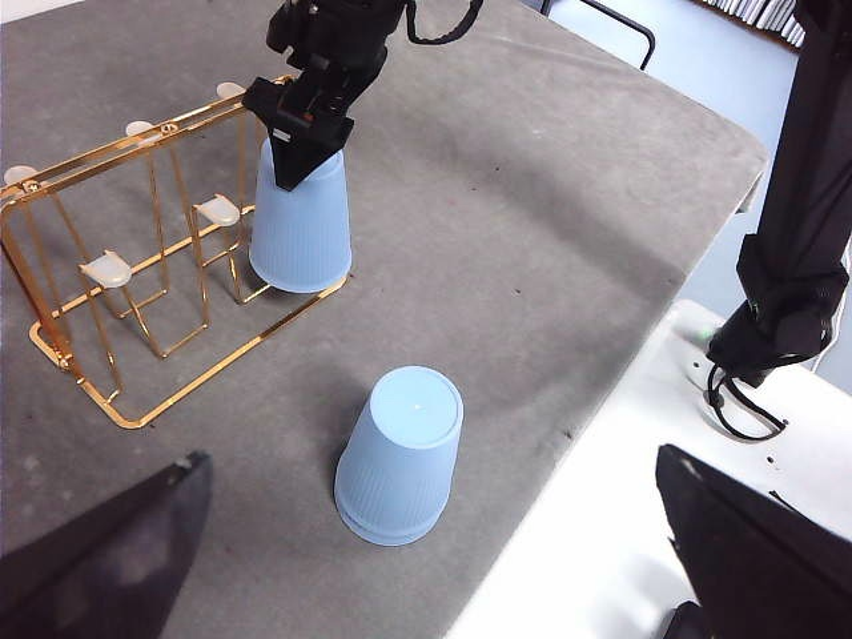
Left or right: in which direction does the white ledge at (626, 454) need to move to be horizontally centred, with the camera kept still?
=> left
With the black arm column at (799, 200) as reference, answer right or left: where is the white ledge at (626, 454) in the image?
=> left
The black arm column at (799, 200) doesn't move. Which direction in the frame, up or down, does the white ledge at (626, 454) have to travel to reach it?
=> up
